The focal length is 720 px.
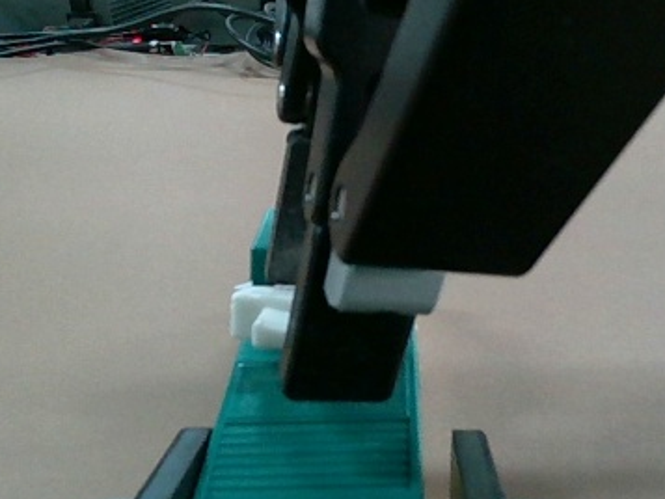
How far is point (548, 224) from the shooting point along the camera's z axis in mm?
104

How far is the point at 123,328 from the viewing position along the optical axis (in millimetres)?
246

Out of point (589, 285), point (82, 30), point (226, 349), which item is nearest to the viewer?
point (226, 349)

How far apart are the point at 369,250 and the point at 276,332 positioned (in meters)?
0.052

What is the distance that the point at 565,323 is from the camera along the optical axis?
0.231 meters

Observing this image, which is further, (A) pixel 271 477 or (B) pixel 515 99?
(A) pixel 271 477

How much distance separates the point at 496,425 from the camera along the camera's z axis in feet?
0.624

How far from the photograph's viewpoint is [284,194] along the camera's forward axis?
0.176 meters

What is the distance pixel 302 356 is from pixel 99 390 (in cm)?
10.3

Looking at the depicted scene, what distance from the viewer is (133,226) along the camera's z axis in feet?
1.045

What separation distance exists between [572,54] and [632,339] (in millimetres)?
162

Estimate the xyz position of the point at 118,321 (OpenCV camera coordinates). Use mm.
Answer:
(-71, 24, 250)

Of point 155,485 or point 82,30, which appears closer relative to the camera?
point 155,485

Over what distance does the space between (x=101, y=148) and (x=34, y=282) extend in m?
0.158

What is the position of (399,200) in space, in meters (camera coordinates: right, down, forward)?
(0.009, -0.007, 0.099)

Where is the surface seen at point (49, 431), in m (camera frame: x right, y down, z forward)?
(-0.076, 0.049, 0.202)

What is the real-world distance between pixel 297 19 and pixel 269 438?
0.084 meters

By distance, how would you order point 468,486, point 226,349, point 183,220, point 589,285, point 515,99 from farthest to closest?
point 183,220 → point 589,285 → point 226,349 → point 468,486 → point 515,99

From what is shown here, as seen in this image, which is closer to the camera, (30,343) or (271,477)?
(271,477)

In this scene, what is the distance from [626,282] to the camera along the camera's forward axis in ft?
0.823

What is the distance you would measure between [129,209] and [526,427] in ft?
0.706

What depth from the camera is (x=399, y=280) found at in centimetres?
11.9

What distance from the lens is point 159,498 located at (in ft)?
0.433
